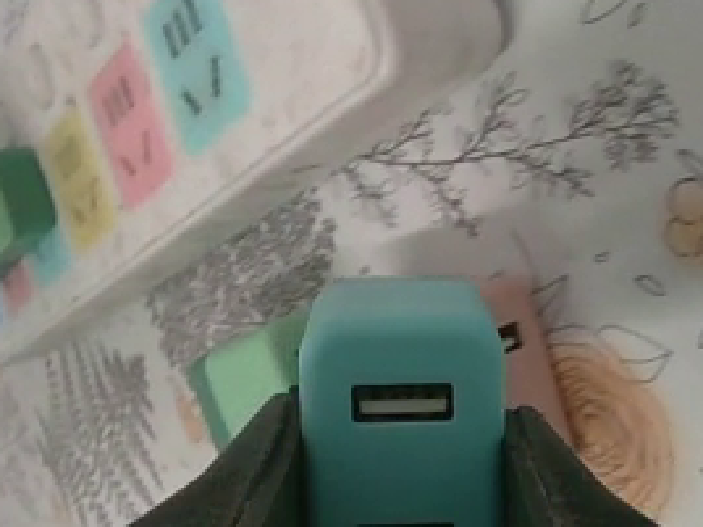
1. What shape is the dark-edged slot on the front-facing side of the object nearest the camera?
It is a rectangle.
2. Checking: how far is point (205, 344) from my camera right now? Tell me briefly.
Around 32 cm.
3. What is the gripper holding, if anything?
It is holding a teal block with rounded edges and a slot in it between its dark fingers.
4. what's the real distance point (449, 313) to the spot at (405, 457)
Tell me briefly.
Straight line: 2 cm.
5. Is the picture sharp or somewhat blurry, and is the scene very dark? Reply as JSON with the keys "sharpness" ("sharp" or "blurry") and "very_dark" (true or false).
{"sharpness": "blurry", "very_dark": false}
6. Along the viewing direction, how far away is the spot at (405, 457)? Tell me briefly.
The spot at (405, 457) sits about 13 cm away.
